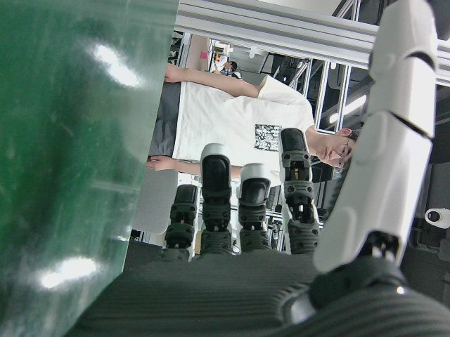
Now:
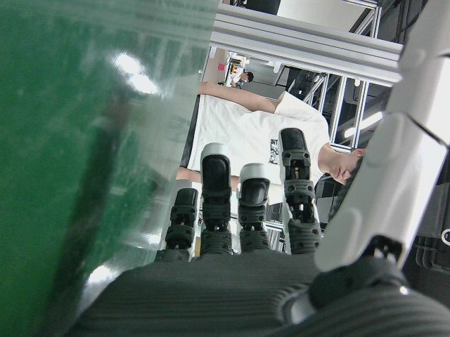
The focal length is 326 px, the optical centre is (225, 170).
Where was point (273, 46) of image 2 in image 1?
[248, 30]
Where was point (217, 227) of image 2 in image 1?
moved
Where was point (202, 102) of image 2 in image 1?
[183, 89]
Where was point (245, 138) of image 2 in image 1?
[229, 126]
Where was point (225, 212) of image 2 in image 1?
moved
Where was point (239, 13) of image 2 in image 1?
out of view
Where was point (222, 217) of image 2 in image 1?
moved
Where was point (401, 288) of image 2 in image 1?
moved
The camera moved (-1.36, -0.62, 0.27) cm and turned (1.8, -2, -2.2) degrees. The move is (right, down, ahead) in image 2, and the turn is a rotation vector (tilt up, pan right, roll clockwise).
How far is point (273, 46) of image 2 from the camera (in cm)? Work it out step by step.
Same point in image 1: (248, 30)
Lens distortion: small
With the camera's turn undone = (248, 30) rotated by (-1.8, 2, 2.2) degrees = (264, 43)
Disparity in x = 264 - 273 = -9 px, too small to triangulate
Depth ≈ 55.7 cm
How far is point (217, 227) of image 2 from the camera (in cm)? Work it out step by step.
Same point in image 1: it moved, so can't triangulate
Depth ≈ 21.4 cm
